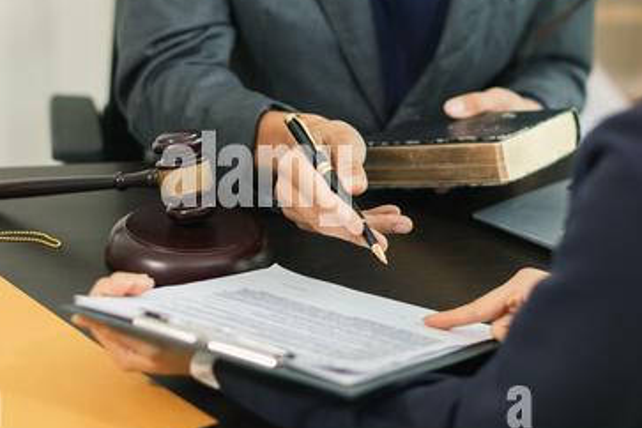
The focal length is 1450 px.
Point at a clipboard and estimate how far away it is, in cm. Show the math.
Position in the image: (273, 354)
Opposite edges: (64, 308), (492, 351)
Apparent size = √((492 - 64)² + (351 - 308)²) = 430 px
Real size ≈ 27.3 cm
Distance from the camera = focal length · real size / apparent size = 1450 · 27.3 / 430 = 92.1 cm
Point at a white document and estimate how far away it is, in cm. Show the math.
Position in the image: (299, 322)
Opposite edges: (76, 298), (483, 340)
Apparent size = √((483 - 76)² + (340 - 298)²) = 409 px
Real size ≈ 28.6 cm
Distance from the camera = focal length · real size / apparent size = 1450 · 28.6 / 409 = 101.4 cm
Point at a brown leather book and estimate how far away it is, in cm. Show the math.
Position in the image: (471, 149)
Opposite edges: (366, 165), (579, 135)
Apparent size = √((579 - 366)² + (165 - 135)²) = 215 px
Real size ≈ 19.1 cm
Distance from the camera = focal length · real size / apparent size = 1450 · 19.1 / 215 = 128.8 cm
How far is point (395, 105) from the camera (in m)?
1.608
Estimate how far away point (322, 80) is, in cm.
156.6
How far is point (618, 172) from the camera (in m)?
0.830
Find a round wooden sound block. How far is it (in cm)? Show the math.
Position in the image: (188, 244)
Opposite edges: (108, 246), (266, 244)
Apparent size = √((266 - 108)² + (246 - 244)²) = 158 px
Real size ≈ 12.5 cm
Distance from the camera = focal length · real size / apparent size = 1450 · 12.5 / 158 = 114.7 cm
